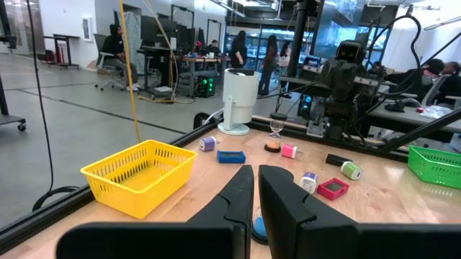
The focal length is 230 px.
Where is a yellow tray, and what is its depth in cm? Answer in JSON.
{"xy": [133, 179], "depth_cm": 41.5}
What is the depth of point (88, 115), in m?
3.09
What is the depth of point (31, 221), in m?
0.29
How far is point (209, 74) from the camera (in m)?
4.66
